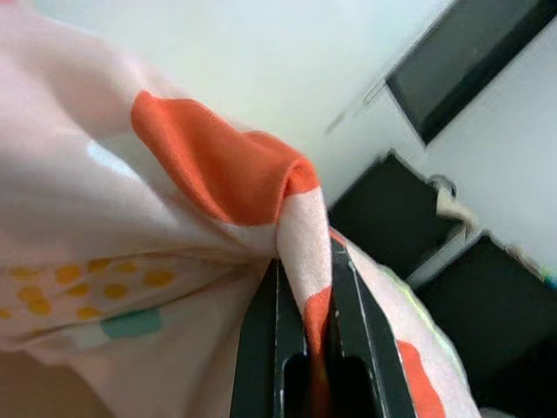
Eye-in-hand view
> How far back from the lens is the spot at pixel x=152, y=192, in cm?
Roughly 8.9 centimeters from the viewpoint.
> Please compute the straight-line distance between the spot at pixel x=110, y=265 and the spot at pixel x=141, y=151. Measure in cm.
Around 3.8 centimeters.
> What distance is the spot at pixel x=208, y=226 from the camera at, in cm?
It's 8.9 centimeters away.
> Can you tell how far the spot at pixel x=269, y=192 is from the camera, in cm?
It's 8.1 centimeters away.
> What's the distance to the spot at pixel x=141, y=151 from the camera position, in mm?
About 97 millimeters from the camera.
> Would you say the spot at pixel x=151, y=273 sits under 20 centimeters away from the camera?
yes
